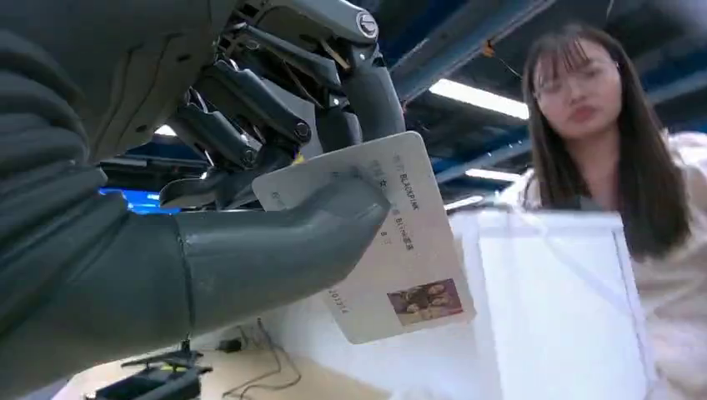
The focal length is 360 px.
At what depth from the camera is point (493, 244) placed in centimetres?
30.6

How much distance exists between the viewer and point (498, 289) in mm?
296

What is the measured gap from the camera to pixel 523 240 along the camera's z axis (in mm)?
325

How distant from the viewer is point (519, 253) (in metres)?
0.319

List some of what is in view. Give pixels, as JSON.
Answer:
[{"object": "card", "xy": [392, 242]}]

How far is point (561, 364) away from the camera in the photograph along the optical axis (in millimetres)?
310

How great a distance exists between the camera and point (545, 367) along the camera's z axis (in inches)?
11.79

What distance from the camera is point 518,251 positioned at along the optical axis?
31.9cm
